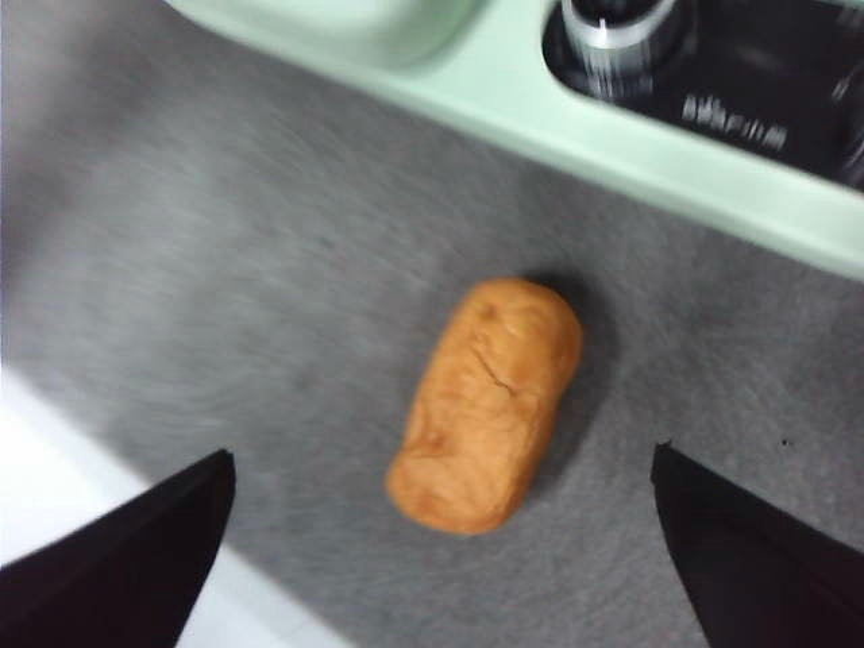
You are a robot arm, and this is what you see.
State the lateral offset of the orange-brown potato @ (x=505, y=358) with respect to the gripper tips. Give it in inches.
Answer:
right 0.8
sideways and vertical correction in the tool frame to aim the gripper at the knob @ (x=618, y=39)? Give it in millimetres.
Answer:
right 49, up 84
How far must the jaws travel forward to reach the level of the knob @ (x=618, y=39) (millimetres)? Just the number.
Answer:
86
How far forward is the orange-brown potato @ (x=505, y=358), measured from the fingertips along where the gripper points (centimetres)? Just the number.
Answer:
7.7
